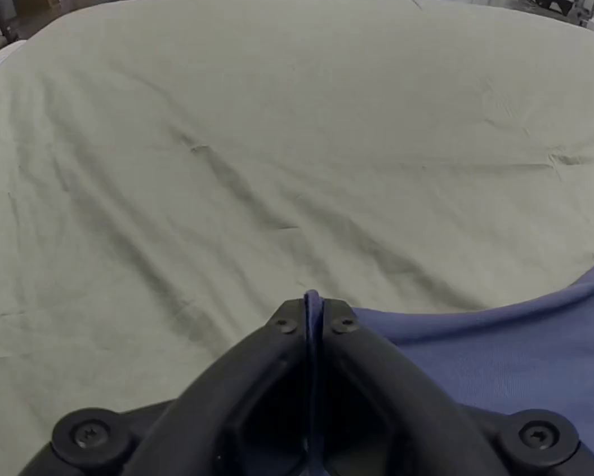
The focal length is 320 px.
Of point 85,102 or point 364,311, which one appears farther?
point 85,102

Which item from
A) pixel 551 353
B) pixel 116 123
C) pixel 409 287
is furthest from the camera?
pixel 116 123

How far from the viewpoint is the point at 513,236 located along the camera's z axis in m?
0.22

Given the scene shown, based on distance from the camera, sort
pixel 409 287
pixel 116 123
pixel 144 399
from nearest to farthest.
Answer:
pixel 144 399 < pixel 409 287 < pixel 116 123

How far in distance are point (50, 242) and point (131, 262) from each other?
0.08m

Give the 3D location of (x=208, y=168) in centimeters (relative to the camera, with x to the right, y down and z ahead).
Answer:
(-7.5, -5.6, 25.7)

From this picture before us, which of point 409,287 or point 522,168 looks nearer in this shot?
point 409,287

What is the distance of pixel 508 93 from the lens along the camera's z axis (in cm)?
33.4

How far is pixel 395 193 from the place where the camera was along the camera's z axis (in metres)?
0.24

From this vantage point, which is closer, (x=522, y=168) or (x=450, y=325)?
(x=450, y=325)

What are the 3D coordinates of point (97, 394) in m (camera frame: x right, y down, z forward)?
(-0.120, 0.103, 0.161)

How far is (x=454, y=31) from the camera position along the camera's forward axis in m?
0.45

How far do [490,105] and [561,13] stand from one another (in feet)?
16.51

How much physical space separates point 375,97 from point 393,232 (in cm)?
17.5

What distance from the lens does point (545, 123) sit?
30.0cm

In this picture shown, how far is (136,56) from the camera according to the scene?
0.38 meters

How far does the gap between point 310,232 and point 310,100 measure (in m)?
0.16

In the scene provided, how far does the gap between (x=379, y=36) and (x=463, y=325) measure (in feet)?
1.49

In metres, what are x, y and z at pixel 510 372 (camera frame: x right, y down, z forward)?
(0.106, 0.076, 0.134)

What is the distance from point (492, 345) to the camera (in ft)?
0.47

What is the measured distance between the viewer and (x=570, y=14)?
265.5 cm

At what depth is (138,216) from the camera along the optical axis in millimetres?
229

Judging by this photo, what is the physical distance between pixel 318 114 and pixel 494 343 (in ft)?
0.83
